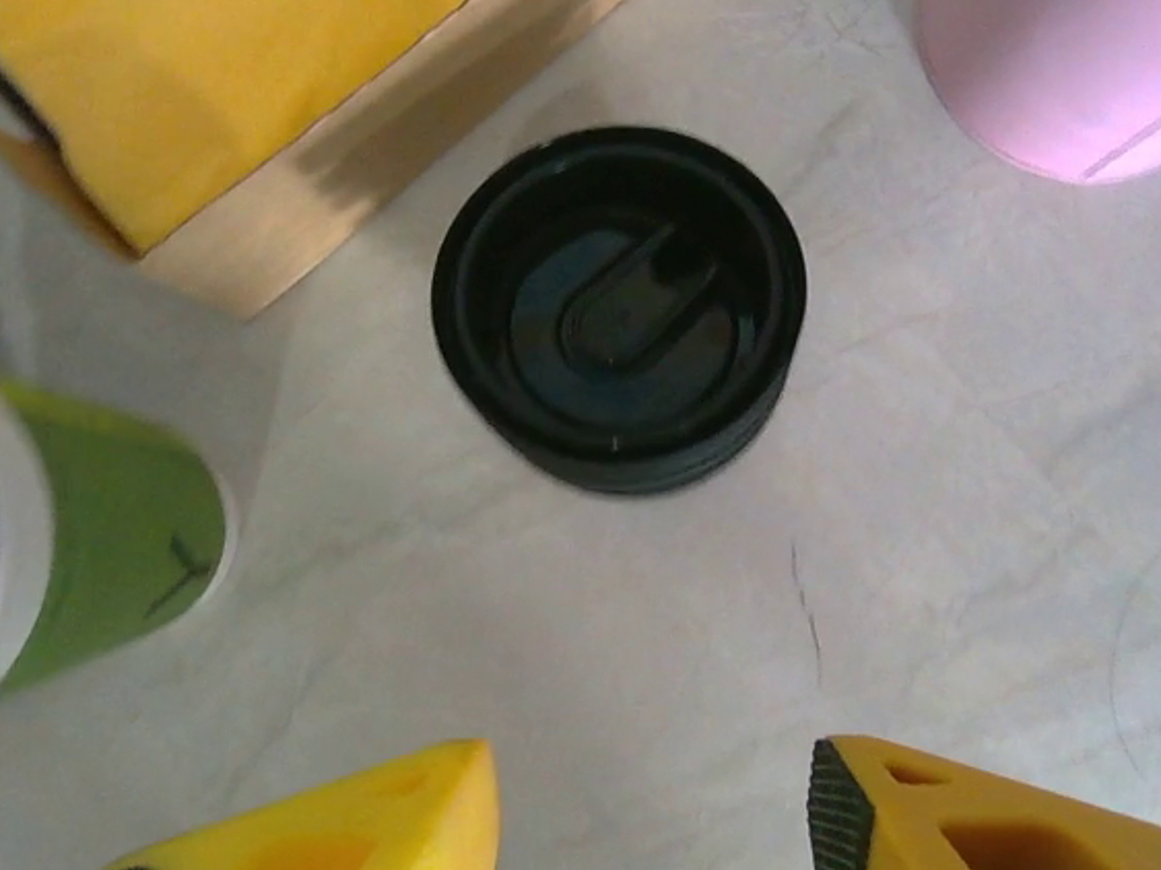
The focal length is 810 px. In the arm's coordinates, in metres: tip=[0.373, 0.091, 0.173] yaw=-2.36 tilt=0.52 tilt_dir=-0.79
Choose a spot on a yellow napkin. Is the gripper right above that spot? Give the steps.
Yellow napkin: pixel (168, 83)
Where the gripper would land: (651, 624)
Gap right in the image ≈ -0.128 m
Gap up in the image ≈ 0.148 m
Image right, in the arm's axes = (cos(yaw), sin(yaw)) = (cos(-2.36), sin(-2.36)) = (-0.710, -0.704)
Image up, in the arm's axes = (-sin(yaw), cos(yaw)) = (0.704, -0.710)
Move = gap right × image right + gap up × image up = -0.128 × (-0.710, -0.704) + 0.148 × (0.704, -0.710) = (0.195, -0.015) m
Goal = tip + move = (0.373, 0.091) + (0.195, -0.015) = (0.568, 0.076) m
Distance to move = √(0.195² + (-0.015)²) = 0.196 m
Lined up (within 0.02 m)? 0.196 ≥ 0.02, so no
